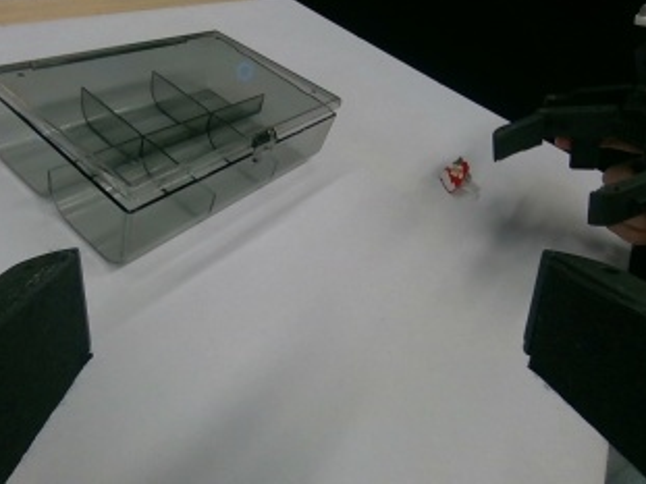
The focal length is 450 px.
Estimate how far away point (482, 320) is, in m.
0.28
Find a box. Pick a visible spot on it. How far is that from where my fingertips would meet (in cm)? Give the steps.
Where the fingertips would meet: at (304, 264), depth: about 11.4 cm
Box: at (214, 125), depth: about 32.0 cm
Ahead = object depth - fingertip depth = 32.0 - 11.4 = 20.6 cm
Right of the fingertips: about -4.6 cm
Down from the fingertips: about -8.5 cm
Total distance = sqrt(ahead^2 + right^2 + down^2) = sqrt(20.6^2 + (-4.6)^2 + (-8.5)^2) = 22.8 cm
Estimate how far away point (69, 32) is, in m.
0.39
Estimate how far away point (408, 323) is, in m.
0.26
